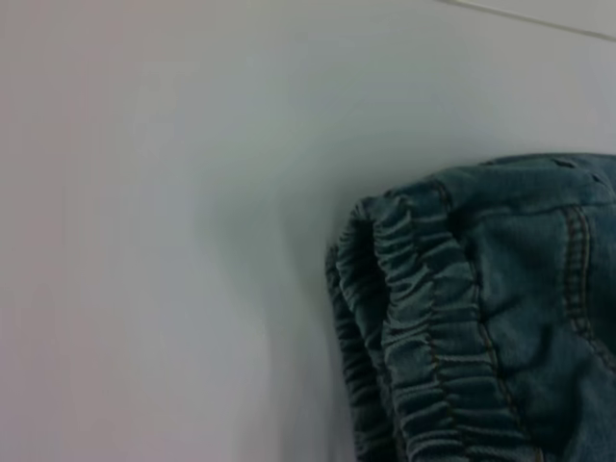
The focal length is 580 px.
Out of the point at column 365, row 106 and the elastic waistband near column 414, row 337, closest to the camera is the elastic waistband near column 414, row 337.
Out of the point at column 43, row 295 and the point at column 518, row 94, closest to the camera is the point at column 43, row 295.
Out of the point at column 447, row 146 and the point at column 462, row 265, closest to the camera is the point at column 462, row 265.
